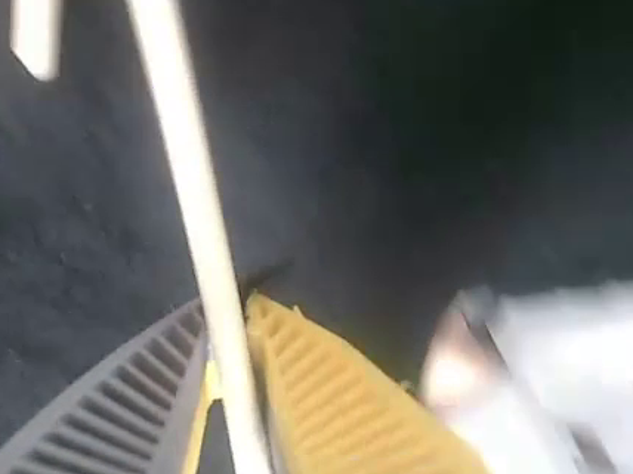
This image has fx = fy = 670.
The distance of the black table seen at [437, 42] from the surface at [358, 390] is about 8.2 cm.
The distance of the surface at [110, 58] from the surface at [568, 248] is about 12.4 cm.
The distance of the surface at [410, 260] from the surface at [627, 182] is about 5.8 cm.
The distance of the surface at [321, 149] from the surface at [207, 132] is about 2.7 cm.
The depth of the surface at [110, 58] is 14.0 cm.
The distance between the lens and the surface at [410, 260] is 17.6 cm.
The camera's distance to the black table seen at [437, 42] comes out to 14.7 cm.
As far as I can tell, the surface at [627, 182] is 17.1 cm from the camera.
